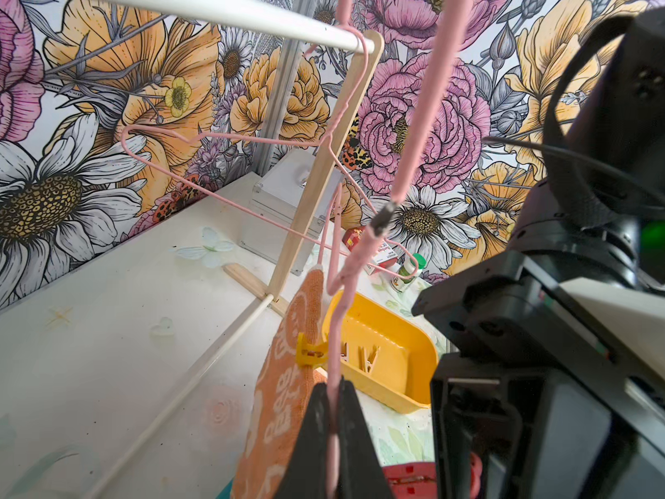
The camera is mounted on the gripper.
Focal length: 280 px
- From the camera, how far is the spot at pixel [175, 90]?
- Estimated at 18.8 inches.
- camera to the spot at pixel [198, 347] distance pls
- That's 18.6 inches.
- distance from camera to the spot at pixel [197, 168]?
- Somewhere near 25.5 inches.
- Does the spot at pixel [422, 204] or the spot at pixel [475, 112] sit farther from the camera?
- The spot at pixel [422, 204], I'd say.
